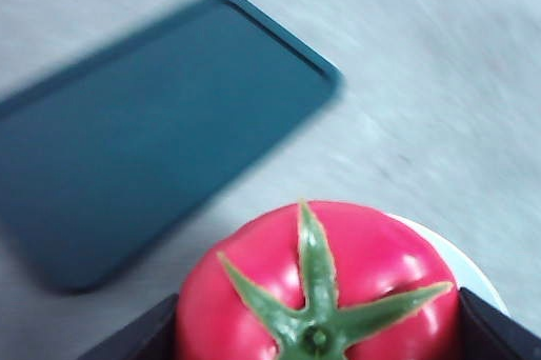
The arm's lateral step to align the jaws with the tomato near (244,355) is 2 cm to the left.
